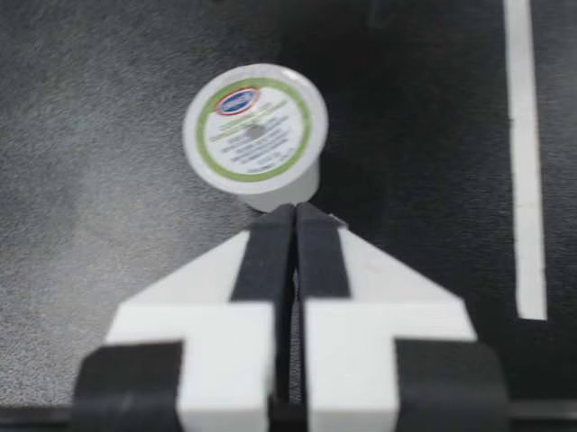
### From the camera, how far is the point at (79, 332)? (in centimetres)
approx. 22.2 centimetres

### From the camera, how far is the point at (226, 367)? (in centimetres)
approx. 6.1 centimetres

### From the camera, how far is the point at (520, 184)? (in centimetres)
approx. 22.0 centimetres

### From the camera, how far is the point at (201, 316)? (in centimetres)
approx. 6.9 centimetres

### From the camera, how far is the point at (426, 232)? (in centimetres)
approx. 21.8 centimetres

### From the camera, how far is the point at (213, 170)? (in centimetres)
approx. 19.8 centimetres

